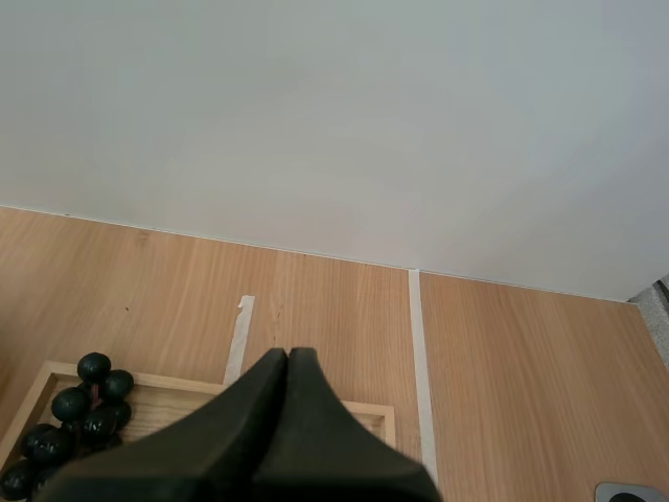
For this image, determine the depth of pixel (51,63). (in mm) 267 millimetres.
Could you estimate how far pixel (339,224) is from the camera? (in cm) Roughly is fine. 38 centimetres.
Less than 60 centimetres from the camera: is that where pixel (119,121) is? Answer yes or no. Yes.
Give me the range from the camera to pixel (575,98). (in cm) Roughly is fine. 27 centimetres.
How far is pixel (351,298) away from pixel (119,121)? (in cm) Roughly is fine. 25 centimetres.
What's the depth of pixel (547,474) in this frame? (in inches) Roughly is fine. 13 inches.
